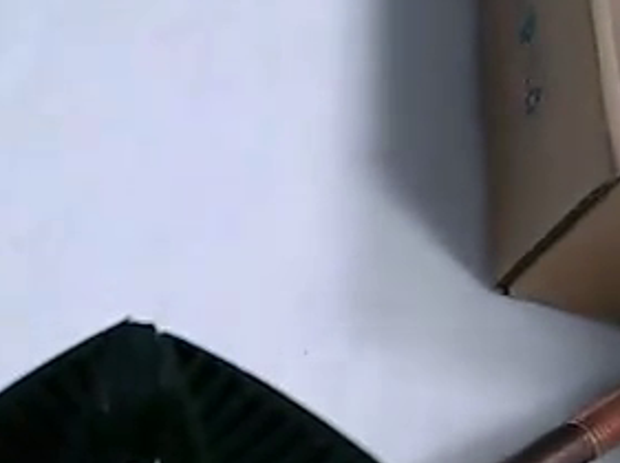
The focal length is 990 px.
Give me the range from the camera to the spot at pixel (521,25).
252 mm.

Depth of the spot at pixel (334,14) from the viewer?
268 mm.

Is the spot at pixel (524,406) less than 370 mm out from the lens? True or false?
True.

